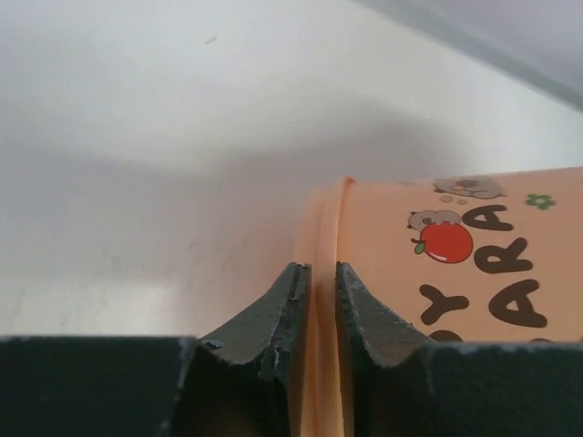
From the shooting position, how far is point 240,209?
0.311 m

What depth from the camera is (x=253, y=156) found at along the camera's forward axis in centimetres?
31.4

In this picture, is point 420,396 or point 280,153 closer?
point 420,396

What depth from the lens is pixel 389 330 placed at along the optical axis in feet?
0.271

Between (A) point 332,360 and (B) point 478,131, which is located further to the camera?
(B) point 478,131

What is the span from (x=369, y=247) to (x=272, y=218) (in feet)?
0.564

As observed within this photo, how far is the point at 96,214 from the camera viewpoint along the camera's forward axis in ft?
0.898

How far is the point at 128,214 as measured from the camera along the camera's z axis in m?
0.281

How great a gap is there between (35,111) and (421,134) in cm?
31.2

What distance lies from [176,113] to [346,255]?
0.199 metres

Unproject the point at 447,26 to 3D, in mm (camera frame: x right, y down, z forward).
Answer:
(159, -195, 388)

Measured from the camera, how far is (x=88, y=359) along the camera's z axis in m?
0.034

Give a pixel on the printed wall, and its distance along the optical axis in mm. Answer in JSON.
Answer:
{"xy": [527, 264], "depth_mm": 152}

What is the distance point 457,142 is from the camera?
0.400 meters

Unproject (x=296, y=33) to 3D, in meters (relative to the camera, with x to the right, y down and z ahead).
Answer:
(0.005, -0.152, 0.327)

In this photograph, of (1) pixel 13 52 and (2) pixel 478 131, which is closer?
(1) pixel 13 52

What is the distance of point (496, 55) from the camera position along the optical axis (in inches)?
16.50

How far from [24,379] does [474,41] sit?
47.6 centimetres
